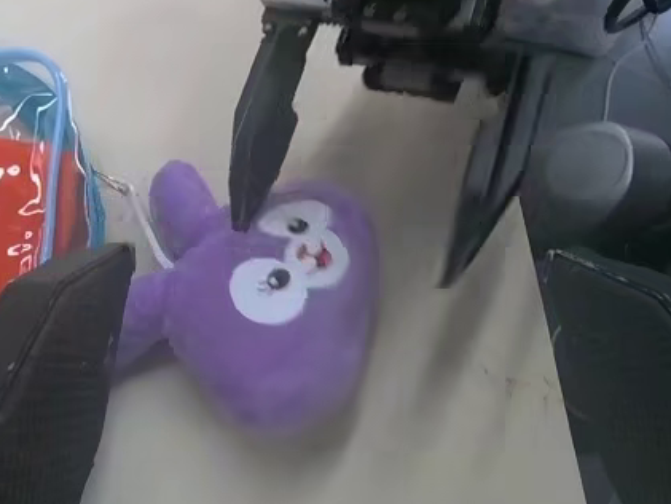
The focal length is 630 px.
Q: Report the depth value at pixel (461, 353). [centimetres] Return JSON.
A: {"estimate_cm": 24.7}
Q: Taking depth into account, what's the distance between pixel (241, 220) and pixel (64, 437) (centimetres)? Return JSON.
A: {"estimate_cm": 14.9}
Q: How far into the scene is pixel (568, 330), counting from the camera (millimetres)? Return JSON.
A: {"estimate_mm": 98}
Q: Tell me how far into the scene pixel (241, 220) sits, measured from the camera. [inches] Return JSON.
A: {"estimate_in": 8.6}
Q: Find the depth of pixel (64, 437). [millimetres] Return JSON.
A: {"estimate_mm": 72}
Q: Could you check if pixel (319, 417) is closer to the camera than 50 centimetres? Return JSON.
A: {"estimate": true}
